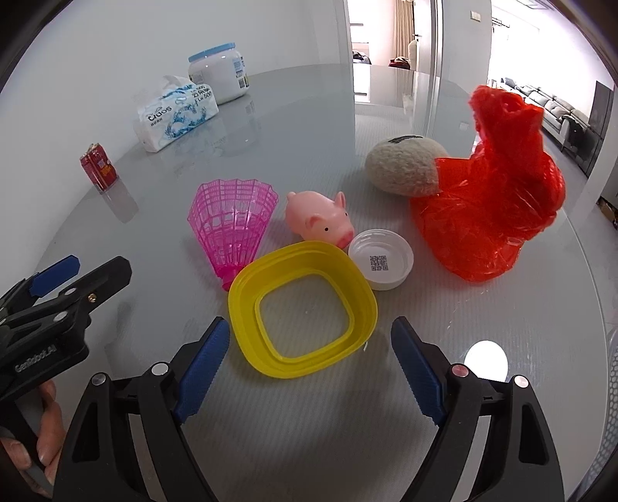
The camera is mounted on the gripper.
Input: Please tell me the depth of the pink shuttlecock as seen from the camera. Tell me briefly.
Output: Approximately 0.141 m.
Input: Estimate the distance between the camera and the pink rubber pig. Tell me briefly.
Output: I'd estimate 0.139 m.
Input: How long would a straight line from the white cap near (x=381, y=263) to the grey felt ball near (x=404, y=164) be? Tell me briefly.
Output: Approximately 0.069 m.
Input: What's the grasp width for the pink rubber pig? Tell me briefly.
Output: Close to 0.045 m.
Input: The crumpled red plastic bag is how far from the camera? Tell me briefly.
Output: I'd estimate 0.075 m.
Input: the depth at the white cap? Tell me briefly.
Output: Maybe 0.145 m.
